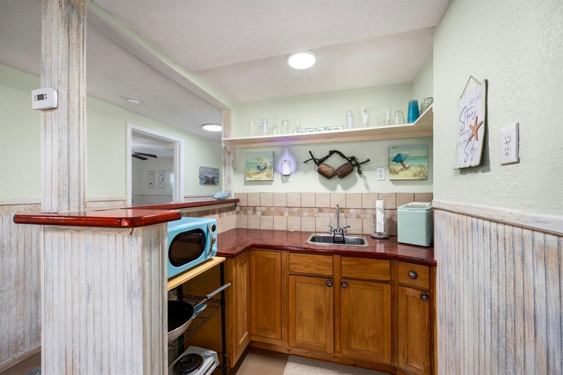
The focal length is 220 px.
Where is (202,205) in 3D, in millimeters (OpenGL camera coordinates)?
(-728, -164, -2002)

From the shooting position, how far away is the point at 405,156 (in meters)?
2.13

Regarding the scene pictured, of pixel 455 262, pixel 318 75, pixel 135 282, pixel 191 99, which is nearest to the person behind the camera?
pixel 135 282

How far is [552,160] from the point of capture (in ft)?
2.01

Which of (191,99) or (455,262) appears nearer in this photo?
(455,262)

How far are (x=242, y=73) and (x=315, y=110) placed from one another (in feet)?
2.86

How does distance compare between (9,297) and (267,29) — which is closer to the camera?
(267,29)

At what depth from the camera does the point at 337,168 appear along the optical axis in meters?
2.32

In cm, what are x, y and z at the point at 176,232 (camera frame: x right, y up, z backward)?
(-54, -23, -112)

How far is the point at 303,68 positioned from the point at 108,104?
2564mm

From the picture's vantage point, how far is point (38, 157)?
84.0 inches

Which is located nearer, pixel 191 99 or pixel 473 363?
pixel 473 363

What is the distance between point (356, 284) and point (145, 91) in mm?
2876

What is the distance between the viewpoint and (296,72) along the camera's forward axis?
2.00 meters

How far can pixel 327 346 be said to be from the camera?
1672 millimetres

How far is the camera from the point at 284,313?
177 centimetres

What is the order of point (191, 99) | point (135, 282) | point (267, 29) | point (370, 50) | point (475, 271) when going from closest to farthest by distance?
point (135, 282)
point (475, 271)
point (267, 29)
point (370, 50)
point (191, 99)

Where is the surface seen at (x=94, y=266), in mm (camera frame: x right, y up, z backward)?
(-705, -297, -823)

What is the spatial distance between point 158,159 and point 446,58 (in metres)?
7.63

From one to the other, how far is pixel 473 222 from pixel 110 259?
1501mm

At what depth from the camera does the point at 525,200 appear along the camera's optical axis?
2.31 feet

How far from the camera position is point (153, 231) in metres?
0.84

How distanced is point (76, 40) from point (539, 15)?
177cm
